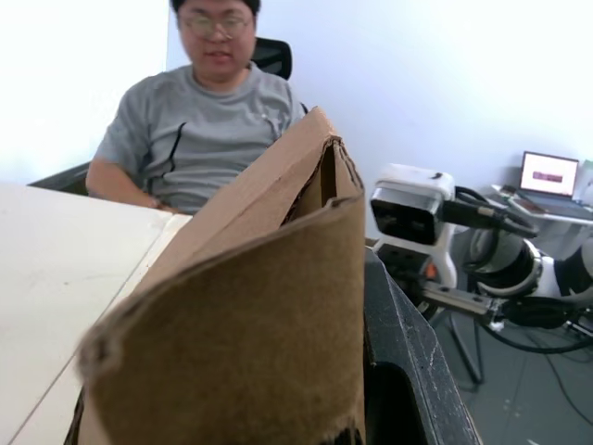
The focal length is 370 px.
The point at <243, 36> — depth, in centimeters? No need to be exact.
84 centimeters.

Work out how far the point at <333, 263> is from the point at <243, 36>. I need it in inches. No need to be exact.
35 inches.

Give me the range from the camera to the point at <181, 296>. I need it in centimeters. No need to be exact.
5 centimeters.

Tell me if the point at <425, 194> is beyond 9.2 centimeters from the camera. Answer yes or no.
Yes.

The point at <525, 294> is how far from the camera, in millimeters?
342 millimeters.

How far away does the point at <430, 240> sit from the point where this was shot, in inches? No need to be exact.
9 inches.

